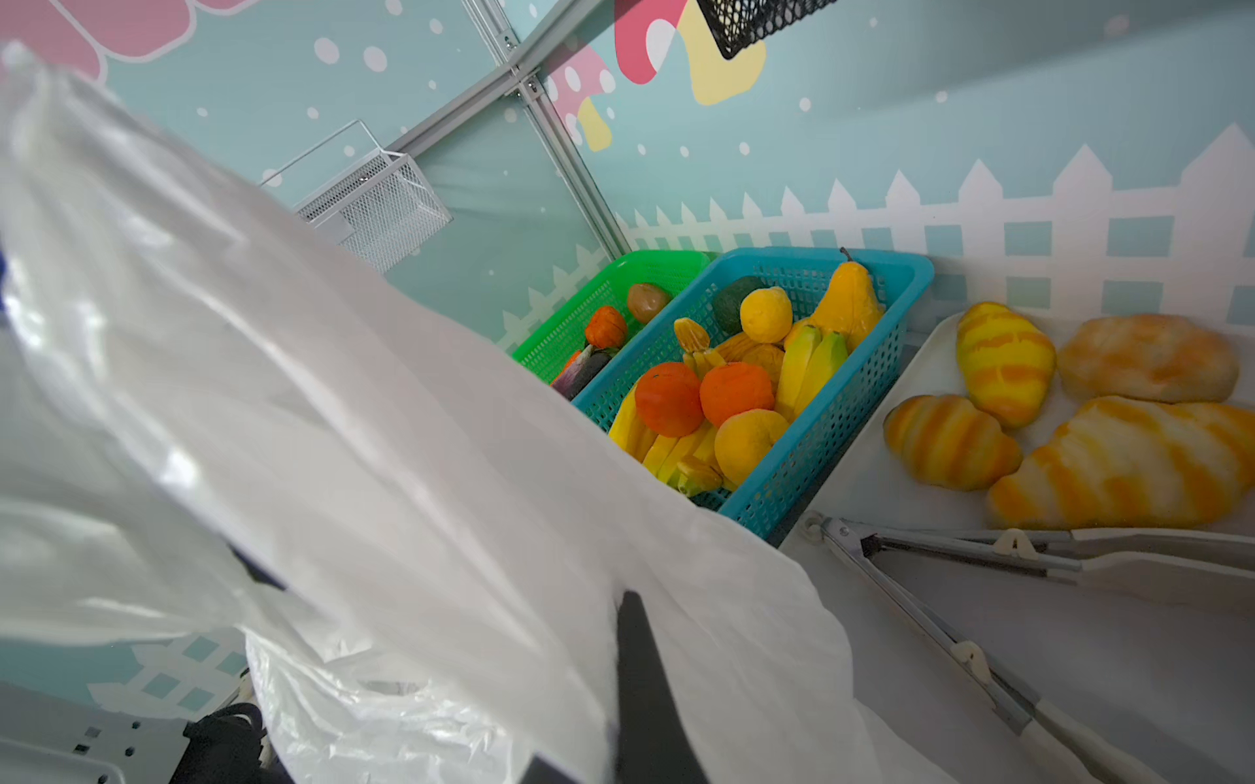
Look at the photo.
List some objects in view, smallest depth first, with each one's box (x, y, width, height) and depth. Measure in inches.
- bread: [884, 395, 138, 96], 12.8 in
- bread: [956, 302, 100, 127], 13.6 in
- yellow lemon: [714, 410, 75, 75], 14.1 in
- white tray: [811, 314, 444, 221], 14.6 in
- blue plastic basket: [574, 248, 359, 290], 14.6 in
- yellow banana: [794, 333, 54, 85], 14.8 in
- yellow banana: [775, 325, 46, 97], 15.9 in
- orange fruit: [700, 362, 75, 65], 16.4 in
- orange fruit: [635, 363, 70, 75], 17.9 in
- yellow lemon: [740, 287, 54, 57], 18.3 in
- yellow banana: [643, 436, 36, 40], 19.1 in
- yellow banana: [608, 384, 35, 70], 19.6 in
- green plastic basket: [513, 250, 203, 134], 29.9 in

